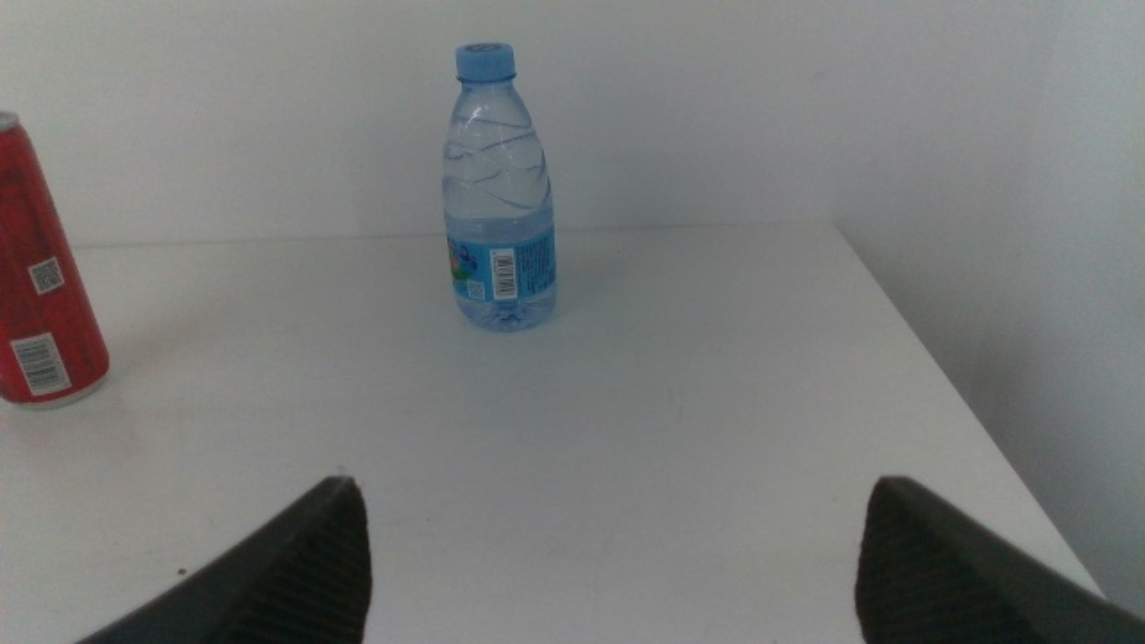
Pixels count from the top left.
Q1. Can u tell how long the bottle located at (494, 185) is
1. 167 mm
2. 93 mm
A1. 1. 167 mm

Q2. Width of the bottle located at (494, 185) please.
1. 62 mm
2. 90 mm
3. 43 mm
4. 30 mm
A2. 1. 62 mm

